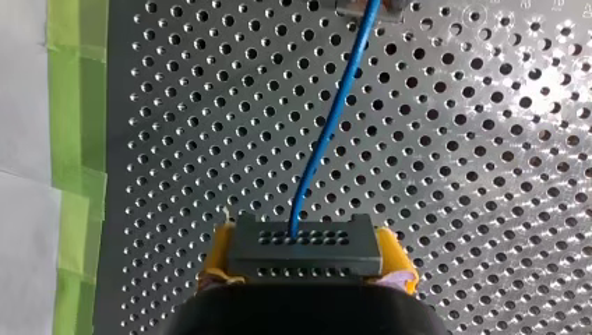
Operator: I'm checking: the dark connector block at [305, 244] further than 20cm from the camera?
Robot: No
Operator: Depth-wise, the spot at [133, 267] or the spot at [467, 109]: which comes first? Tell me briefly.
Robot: The spot at [467, 109] is closer to the camera.
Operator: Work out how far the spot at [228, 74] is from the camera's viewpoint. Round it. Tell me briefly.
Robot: The camera is 32cm from the spot at [228, 74].
